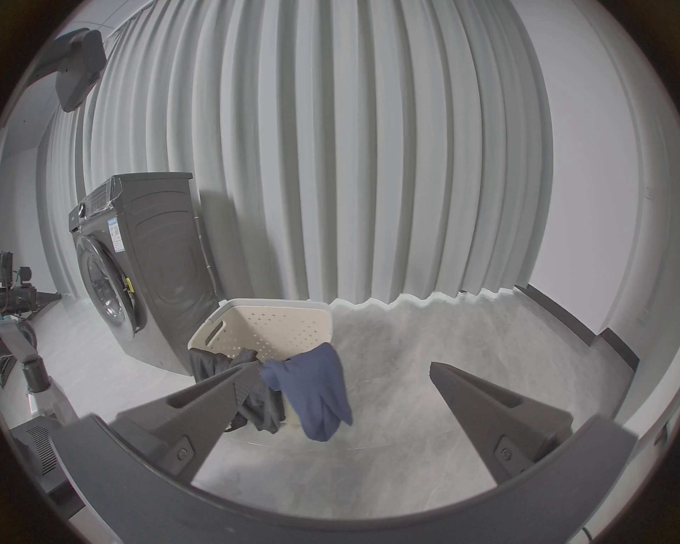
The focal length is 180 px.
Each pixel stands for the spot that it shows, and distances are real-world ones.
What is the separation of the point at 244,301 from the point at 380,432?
633 millimetres

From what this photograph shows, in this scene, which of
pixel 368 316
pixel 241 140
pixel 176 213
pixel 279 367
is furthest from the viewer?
pixel 368 316

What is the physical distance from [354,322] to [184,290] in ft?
2.787

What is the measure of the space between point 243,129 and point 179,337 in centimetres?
99.5

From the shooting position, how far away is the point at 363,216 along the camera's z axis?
2.982 ft

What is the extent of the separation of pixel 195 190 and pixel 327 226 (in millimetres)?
746

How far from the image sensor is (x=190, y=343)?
0.383 m

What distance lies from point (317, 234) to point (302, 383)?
28.51 inches

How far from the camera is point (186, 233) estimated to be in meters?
0.648

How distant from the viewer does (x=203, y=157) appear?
2.383ft

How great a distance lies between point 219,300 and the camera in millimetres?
1073

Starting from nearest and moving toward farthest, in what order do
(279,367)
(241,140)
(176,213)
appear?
1. (279,367)
2. (176,213)
3. (241,140)

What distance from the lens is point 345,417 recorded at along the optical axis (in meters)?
0.360

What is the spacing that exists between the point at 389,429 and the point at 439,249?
925mm

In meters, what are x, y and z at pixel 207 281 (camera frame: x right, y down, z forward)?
(-0.663, 0.047, 0.800)

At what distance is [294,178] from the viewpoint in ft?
2.745

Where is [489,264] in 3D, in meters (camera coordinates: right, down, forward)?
(0.996, -0.046, 1.028)

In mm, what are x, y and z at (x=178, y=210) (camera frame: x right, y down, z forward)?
(-672, -256, 590)

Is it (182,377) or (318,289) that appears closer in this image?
(182,377)

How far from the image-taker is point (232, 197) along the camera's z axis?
32.79 inches

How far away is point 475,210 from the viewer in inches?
34.24

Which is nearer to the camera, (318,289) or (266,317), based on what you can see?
(266,317)
